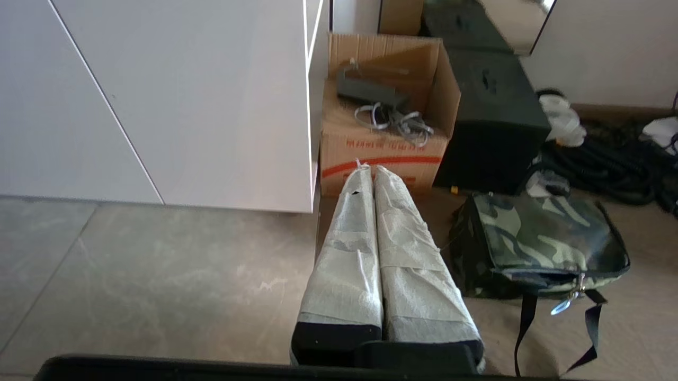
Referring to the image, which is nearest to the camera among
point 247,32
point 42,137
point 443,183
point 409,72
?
point 247,32

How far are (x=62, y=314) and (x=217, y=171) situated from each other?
48.6 centimetres

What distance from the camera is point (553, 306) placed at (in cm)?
80.5

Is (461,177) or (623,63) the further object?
(623,63)

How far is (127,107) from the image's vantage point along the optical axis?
0.605 meters

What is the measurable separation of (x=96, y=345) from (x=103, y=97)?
0.515m

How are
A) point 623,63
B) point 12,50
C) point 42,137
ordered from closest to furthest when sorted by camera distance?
1. point 12,50
2. point 42,137
3. point 623,63

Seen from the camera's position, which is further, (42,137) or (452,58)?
(452,58)

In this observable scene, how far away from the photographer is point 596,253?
2.356 ft

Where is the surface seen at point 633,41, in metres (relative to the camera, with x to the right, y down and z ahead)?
(0.929, -0.494, 1.084)

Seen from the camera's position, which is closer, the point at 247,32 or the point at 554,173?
the point at 247,32

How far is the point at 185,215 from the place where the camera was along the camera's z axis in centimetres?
93.5

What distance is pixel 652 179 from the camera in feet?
3.486

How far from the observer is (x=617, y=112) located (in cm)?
127.8

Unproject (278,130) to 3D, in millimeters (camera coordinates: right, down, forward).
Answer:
(-118, -121, 630)

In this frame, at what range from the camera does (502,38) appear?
1.082m

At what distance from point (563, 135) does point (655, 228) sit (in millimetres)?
364

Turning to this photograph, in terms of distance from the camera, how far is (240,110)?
60.1 centimetres

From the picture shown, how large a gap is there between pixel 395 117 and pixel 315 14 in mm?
291

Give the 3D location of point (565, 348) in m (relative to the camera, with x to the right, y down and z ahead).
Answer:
(0.494, 0.339, 0.753)

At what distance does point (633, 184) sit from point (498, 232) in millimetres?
668

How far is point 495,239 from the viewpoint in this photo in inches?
28.17

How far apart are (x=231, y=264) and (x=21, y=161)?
0.499 meters
